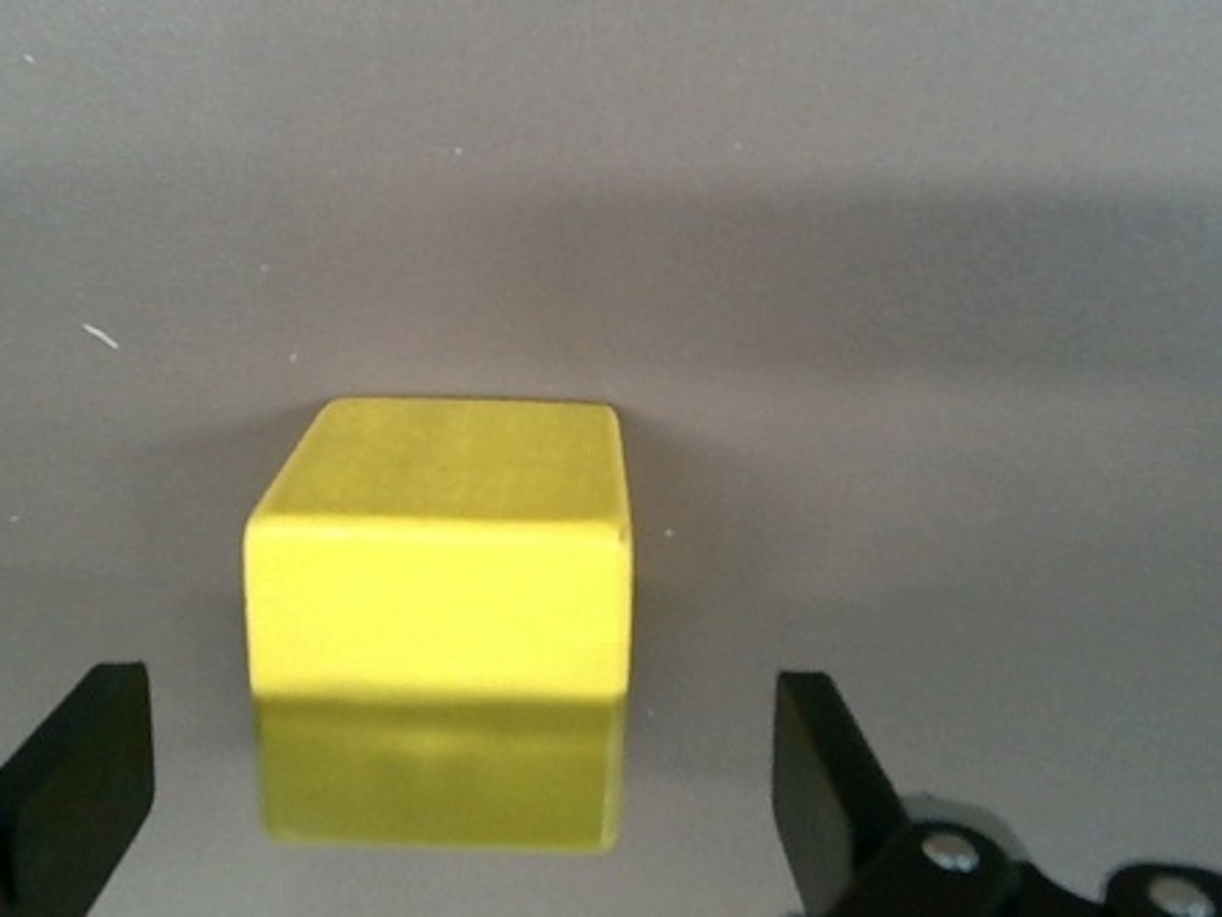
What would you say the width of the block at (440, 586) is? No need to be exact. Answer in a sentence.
For the block at (440, 586), the width is 5cm.
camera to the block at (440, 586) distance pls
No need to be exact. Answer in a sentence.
The block at (440, 586) has a depth from the camera of 13cm.
